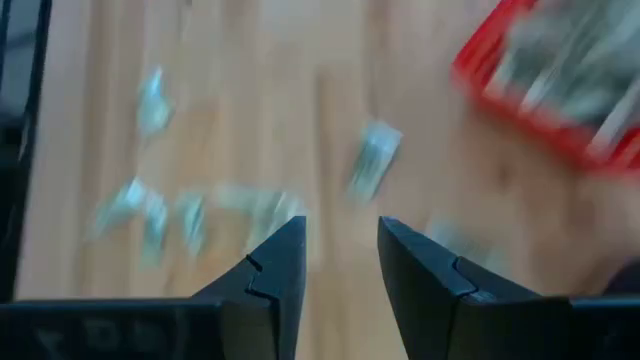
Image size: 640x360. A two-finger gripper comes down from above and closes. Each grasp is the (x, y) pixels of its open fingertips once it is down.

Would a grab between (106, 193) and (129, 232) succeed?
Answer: Yes

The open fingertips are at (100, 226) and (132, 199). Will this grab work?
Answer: No

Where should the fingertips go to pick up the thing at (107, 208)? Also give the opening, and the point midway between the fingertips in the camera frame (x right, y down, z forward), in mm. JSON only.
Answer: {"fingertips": [[111, 194], [123, 230]], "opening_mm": 39, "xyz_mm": [-184, 31, 296]}

